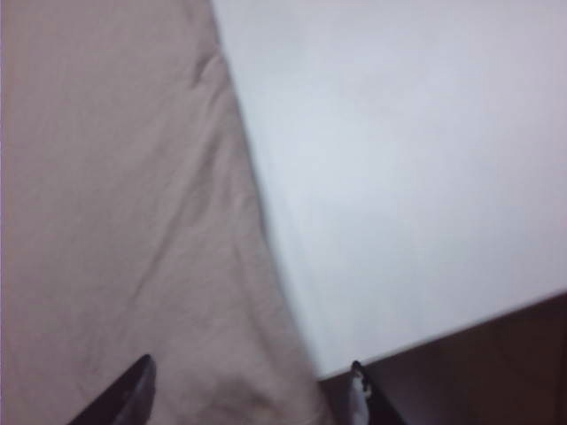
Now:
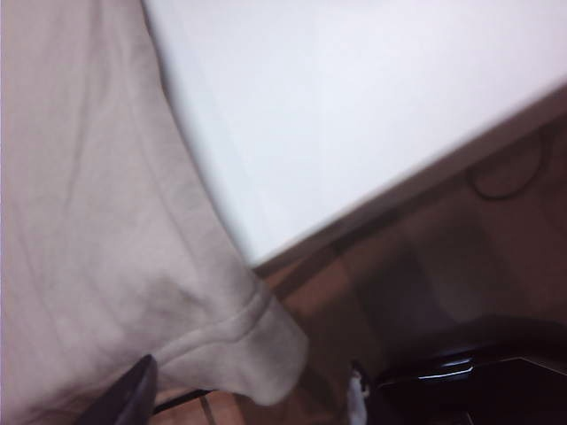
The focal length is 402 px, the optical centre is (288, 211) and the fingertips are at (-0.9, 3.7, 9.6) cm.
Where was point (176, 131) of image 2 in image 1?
[270, 264]
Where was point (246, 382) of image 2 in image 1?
out of view
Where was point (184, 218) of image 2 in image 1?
[275, 335]
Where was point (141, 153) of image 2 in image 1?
[229, 271]
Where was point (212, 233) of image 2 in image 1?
[297, 350]
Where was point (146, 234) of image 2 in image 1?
[223, 338]
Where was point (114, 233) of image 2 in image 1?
[185, 332]
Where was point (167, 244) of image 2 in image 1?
[245, 351]
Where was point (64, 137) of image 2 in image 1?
[144, 241]
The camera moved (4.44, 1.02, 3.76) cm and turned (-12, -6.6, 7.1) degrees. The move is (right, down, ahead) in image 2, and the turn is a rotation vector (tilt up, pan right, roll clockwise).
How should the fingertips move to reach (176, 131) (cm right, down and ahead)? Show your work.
Same point in image 1: (270, 264)
Lens distortion: small
Without the rotation = (270, 264) rotated by (12, 6.6, -7.1) degrees = (318, 179)
Disparity in x = 318 - 176 = 142 px
Pixels from centre = 318 - 288 = 30 px
Depth = (focal length · move right - pixels from centre · move ahead) / disparity = (402 · 4.44 - 30 · 3.76) / 142 = (1784.88 - 112.8) / 142 = 1672.08 / 142 = 11.8 cm
Right of the camera = (x - centre x) · depth / focal length = (176 - 288) · 11.8 / 402 = -3.3 cm
Down from the camera = (y - centre y) · depth / focal length = (131 - 211) · 11.8 / 402 = -2.3 cm
From the fingertips = (right, down, depth) - fingertips = (-3.3, -2.3, 11.8) - (-0.9, 3.7, 9.6) = (-2.4, -6.0, 2.2) cm
If I closed now, would that point be between the fingertips? no
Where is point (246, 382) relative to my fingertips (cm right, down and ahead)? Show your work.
Same point in image 1: out of view, so can't triangulate
Depth by eye ≈ 11.7 cm
Right of the camera = (x - centre x) · depth / focal length = (246 - 288) · 11.7 / 402 = -1.2 cm
Down from the camera = (y - centre y) · depth / focal length = (382 - 211) · 11.7 / 402 = 5.0 cm
From the fingertips = (right, down, depth) - fingertips = (-1.2, 5.0, 11.7) - (-0.9, 3.7, 9.6) = (-0.3, 1.3, 2.1) cm
If I closed now, would that point be between the fingertips? no
